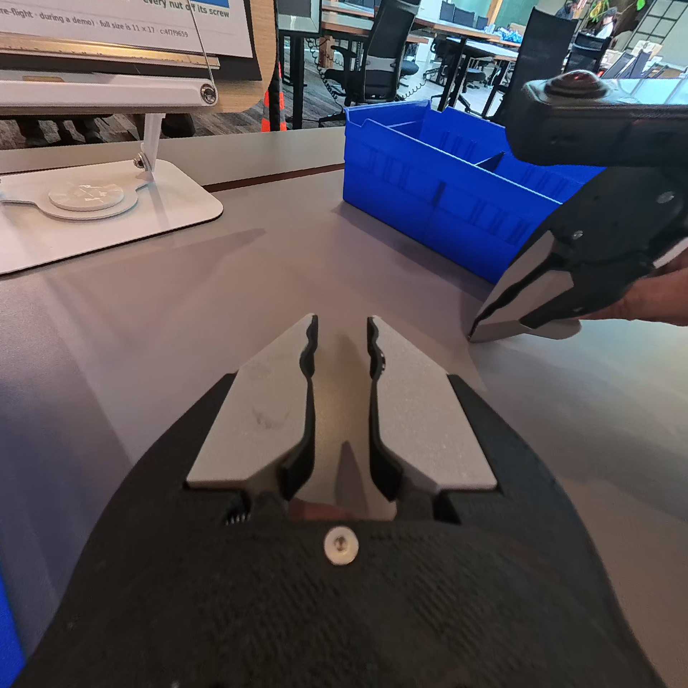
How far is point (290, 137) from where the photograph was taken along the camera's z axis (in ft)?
1.759

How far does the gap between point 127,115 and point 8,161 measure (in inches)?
113.39

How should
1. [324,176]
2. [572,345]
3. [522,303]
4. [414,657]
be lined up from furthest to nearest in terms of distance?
[324,176] → [572,345] → [522,303] → [414,657]

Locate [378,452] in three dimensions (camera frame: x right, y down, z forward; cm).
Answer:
(0.9, 2.7, 7.2)

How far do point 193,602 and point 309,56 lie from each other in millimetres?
6283

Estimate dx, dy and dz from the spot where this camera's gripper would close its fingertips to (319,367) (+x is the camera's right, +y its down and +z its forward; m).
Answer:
(-0.019, 0.033, 0.074)

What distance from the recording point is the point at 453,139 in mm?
448

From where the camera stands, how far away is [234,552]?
0.049 m

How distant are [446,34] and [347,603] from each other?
16.629ft

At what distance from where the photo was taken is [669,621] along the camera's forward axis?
0.520ft

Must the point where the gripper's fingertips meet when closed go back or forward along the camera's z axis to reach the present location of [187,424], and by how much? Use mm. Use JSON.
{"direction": "back", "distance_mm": 76}

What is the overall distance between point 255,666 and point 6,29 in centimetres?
30.5

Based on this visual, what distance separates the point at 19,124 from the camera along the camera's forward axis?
4.962ft

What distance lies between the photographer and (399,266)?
0.332 metres

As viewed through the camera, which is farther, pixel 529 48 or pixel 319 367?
pixel 529 48

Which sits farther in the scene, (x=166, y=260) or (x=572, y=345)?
(x=572, y=345)

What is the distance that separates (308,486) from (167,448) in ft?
0.392

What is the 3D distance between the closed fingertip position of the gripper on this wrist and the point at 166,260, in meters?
0.216

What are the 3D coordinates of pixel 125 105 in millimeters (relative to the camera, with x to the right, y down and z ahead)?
(-148, -162, 196)

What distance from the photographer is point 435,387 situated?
9.0cm

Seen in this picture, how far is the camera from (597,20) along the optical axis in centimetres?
459.9

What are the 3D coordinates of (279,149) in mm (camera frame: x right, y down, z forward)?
(-109, -327, 487)

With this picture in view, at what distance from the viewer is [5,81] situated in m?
0.160

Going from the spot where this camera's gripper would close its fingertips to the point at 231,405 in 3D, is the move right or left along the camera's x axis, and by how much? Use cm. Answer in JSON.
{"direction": "left", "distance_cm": 3.2}

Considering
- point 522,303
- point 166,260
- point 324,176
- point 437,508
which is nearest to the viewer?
point 437,508

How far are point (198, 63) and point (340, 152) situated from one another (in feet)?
1.175

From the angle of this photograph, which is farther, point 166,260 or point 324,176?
point 324,176
